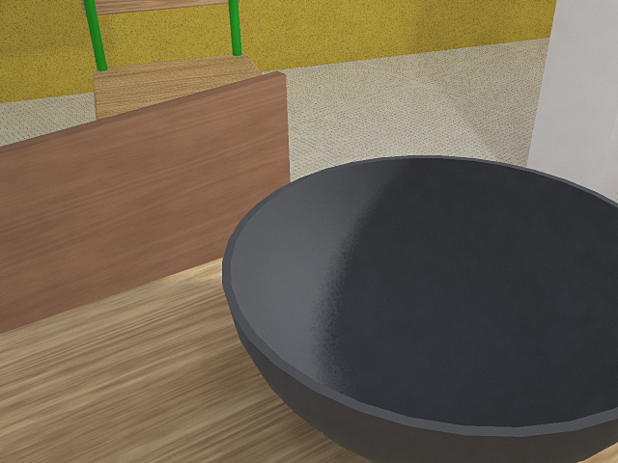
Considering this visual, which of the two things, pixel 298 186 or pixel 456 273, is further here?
pixel 456 273

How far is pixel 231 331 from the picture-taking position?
11.18 inches

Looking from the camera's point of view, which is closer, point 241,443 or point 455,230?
point 241,443

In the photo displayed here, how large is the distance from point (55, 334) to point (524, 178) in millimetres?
219

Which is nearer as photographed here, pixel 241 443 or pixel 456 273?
pixel 241 443

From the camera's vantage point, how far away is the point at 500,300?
0.28m

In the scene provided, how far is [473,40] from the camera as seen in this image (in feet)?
11.20

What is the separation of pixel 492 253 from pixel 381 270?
0.05m

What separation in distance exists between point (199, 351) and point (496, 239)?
0.14m

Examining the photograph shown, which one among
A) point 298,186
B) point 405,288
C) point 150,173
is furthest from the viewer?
point 150,173

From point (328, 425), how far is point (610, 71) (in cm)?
179.4

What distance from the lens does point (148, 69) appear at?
5.739 ft

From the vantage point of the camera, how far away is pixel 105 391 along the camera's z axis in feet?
0.84

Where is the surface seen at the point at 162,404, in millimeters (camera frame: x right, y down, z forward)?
(-57, 68, 248)

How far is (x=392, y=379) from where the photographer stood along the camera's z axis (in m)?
0.25

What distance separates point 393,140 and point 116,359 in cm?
223.3

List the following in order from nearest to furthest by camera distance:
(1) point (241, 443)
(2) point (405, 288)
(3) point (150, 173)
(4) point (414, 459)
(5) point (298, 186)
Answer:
(4) point (414, 459) → (1) point (241, 443) → (5) point (298, 186) → (2) point (405, 288) → (3) point (150, 173)

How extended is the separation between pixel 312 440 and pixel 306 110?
2.54 meters

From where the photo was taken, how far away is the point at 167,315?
0.964 feet

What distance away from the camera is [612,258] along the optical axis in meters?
0.25

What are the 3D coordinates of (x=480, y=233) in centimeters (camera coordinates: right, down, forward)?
(7.9, 0.1, 29.2)

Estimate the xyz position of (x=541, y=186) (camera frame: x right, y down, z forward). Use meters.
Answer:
(0.100, -0.019, 0.275)

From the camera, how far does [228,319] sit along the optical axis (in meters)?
0.29
